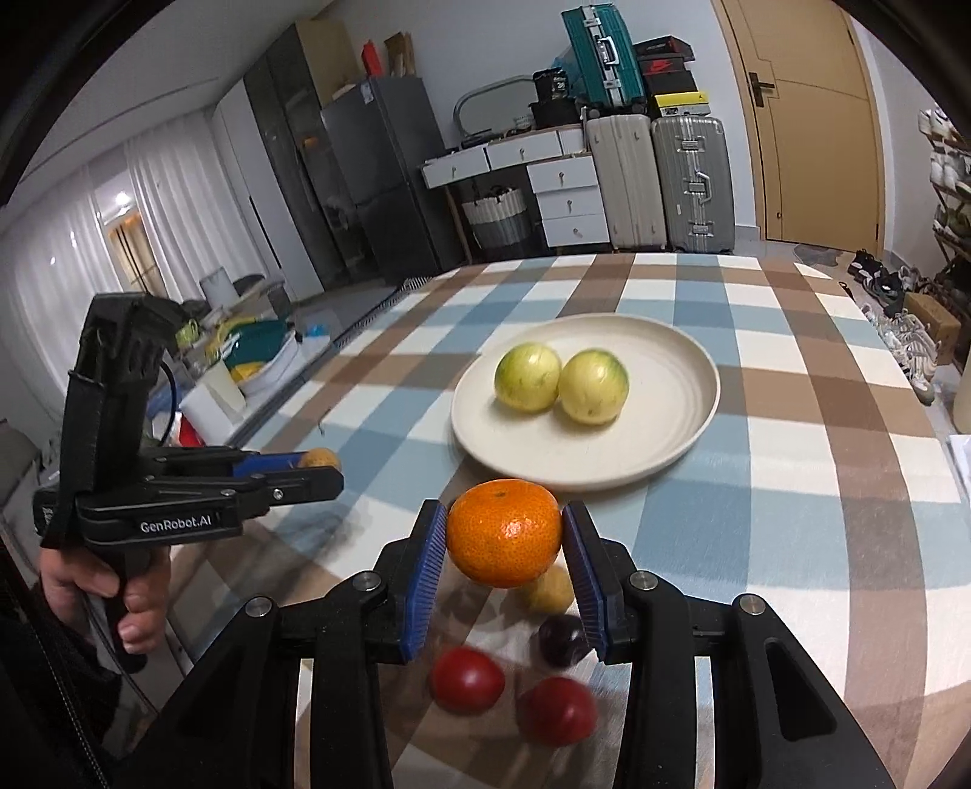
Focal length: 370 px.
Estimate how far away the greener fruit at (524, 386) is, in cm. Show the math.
Physical span ≈ 4.9 cm
Edges: (521, 411), (532, 342)
Span in pixels = √((532 - 521)² + (411 - 342)²) = 70 px
Depth = focal length × physical span / span in pixels = 370 × 4.9 / 70 = 25.9 cm
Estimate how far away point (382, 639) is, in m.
0.064
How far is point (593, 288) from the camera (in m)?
0.448
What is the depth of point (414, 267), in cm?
221.6
